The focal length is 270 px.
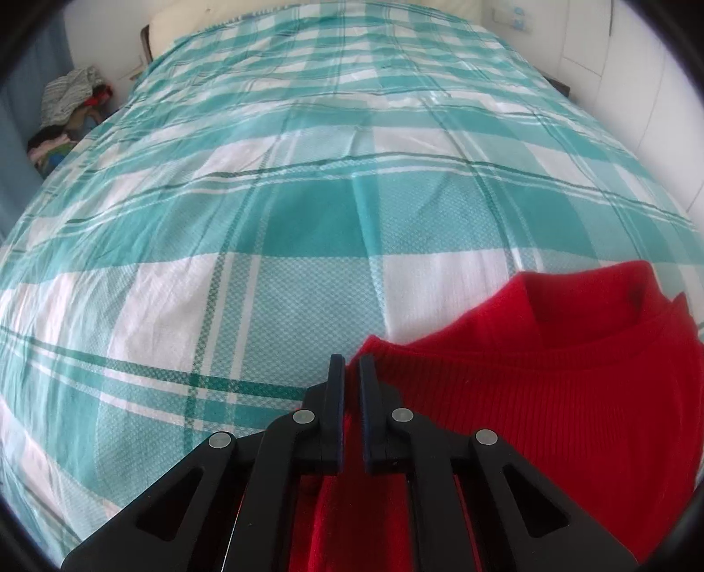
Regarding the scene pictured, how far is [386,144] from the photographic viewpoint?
0.20 m

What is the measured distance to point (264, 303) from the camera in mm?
136

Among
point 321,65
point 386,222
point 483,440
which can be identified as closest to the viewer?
point 483,440

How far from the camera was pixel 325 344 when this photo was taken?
0.414 feet

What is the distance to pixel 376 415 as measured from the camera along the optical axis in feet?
0.25

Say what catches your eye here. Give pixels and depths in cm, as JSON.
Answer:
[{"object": "sweater", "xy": [528, 396], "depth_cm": 9.4}]

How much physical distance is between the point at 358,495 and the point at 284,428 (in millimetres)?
44

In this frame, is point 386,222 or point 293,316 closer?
point 293,316

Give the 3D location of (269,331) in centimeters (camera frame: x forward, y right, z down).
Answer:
(12.8, -3.8, 2.0)

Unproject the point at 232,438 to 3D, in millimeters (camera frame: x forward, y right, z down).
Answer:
(63, -32, 41)

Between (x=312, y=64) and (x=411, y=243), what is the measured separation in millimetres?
612

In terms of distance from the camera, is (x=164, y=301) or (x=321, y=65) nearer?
(x=164, y=301)

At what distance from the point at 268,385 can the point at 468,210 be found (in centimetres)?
15.3

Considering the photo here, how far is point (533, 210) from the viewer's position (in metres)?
0.16

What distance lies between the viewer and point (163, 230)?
16.8 cm

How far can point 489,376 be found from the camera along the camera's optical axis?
0.10 metres

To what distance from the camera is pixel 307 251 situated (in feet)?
0.49

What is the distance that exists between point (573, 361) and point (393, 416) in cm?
10.3
